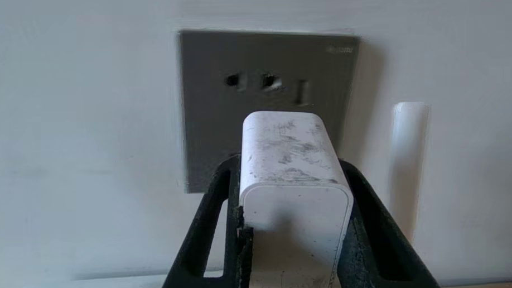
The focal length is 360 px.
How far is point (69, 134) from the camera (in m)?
0.199
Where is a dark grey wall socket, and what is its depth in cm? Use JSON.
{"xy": [265, 91], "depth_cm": 18.7}
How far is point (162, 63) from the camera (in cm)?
18.3
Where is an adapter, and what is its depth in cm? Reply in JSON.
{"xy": [291, 203], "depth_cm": 9.5}
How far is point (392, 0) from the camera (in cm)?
17.7
